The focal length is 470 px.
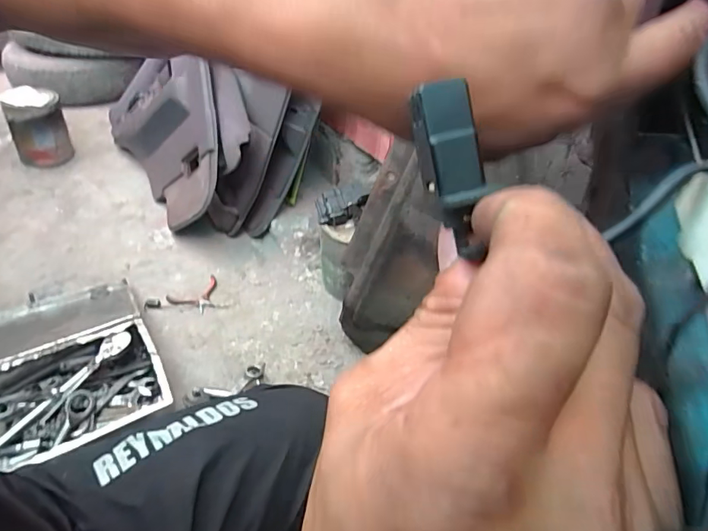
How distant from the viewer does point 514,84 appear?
0.495 ft

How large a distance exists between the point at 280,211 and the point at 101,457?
812mm

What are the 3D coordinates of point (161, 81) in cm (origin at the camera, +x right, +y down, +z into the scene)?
(-57.4, -55.1, 136.0)

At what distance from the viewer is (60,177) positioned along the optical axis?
4.900 ft

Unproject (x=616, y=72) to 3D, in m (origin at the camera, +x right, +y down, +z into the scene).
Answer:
(0.082, -0.061, 0.150)

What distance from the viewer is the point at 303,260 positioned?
1.191 metres

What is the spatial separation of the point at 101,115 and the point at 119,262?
0.916 m

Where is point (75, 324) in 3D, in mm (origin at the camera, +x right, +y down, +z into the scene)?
(-547, 114, 914)

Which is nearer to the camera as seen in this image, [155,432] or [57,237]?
[155,432]

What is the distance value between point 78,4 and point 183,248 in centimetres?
111.9

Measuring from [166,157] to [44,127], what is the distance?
1.787ft

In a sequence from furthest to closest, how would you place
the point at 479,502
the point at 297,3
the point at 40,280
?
the point at 40,280
the point at 297,3
the point at 479,502

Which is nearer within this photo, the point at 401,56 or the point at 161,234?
the point at 401,56

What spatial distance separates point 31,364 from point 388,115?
950 millimetres

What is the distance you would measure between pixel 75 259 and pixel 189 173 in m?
0.371

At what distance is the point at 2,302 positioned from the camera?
3.471 ft

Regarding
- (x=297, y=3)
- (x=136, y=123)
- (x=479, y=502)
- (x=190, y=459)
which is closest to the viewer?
(x=479, y=502)

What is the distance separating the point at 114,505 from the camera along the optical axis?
45.2 cm

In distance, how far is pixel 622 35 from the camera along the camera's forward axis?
14.9 cm

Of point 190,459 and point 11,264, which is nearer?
point 190,459

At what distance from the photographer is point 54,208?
135.6cm

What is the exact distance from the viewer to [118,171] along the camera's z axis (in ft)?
4.982

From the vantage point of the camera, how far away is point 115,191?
1.430 metres
